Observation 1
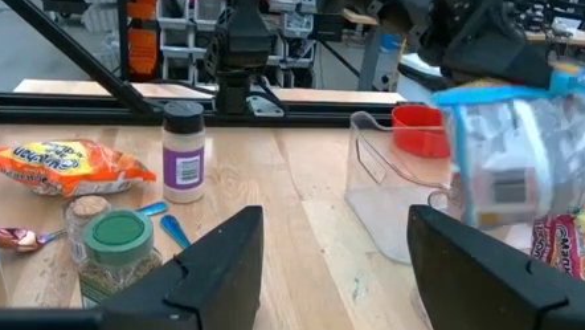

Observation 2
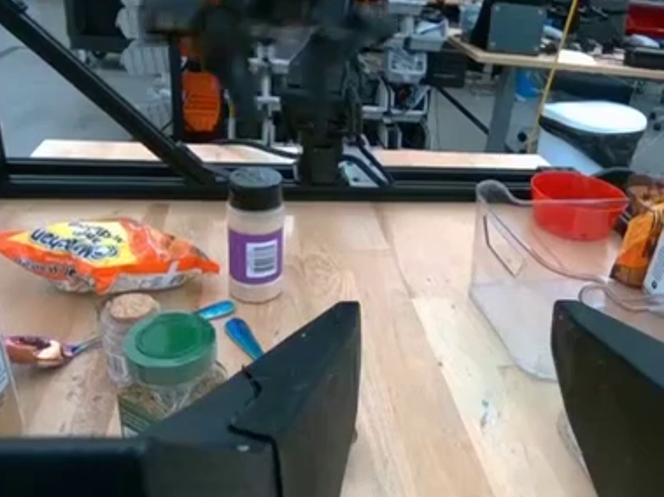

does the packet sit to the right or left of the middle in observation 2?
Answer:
right
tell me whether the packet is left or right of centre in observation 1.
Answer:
right
